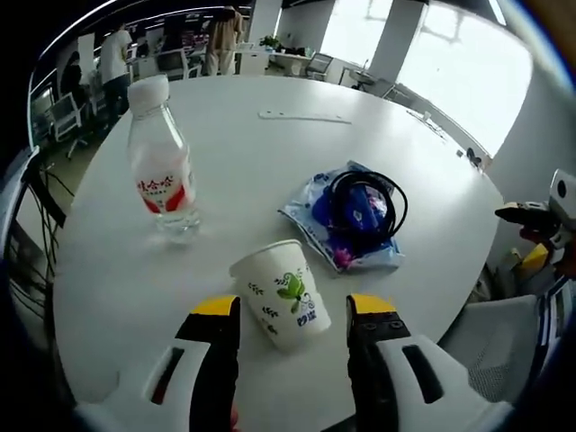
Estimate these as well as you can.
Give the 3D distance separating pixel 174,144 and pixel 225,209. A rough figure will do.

13 cm.

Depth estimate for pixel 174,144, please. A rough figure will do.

11 cm.

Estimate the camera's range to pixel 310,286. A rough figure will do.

14 cm.

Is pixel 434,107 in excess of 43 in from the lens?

Yep.

